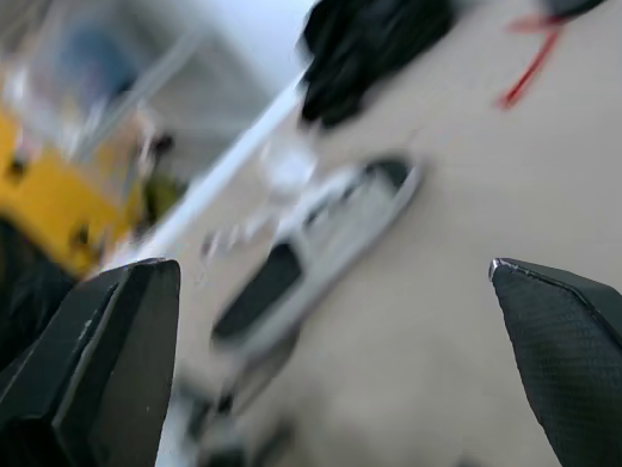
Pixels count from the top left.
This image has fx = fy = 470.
<question>Length of the straight line joining the surface at column 611, row 378 and the surface at column 493, row 85? No need to be exact.</question>
<answer>roughly 0.48 m</answer>
<question>Would the surface at column 368, row 169 be farther from the viewpoint than the surface at column 554, row 373?</question>
<answer>yes</answer>
<question>I want to know how far the surface at column 331, row 286 is from the camera. No need to be exact.</question>
<answer>roughly 0.43 m</answer>
<question>Hey, which is nearer the camera, the surface at column 97, row 354 or the surface at column 493, row 85?</question>
<answer>the surface at column 97, row 354</answer>
<question>Looking at this photo, what's the depth of the surface at column 611, row 378? No need to be exact.</question>
<answer>roughly 0.07 m</answer>
<question>If I'm looking through this camera, how far away is the surface at column 326, row 376? No need to be exact.</question>
<answer>roughly 0.36 m</answer>
<question>Please determine how far apart the surface at column 368, row 169 and the surface at column 97, row 354 are. No need to be exact.</question>
<answer>roughly 0.38 m</answer>
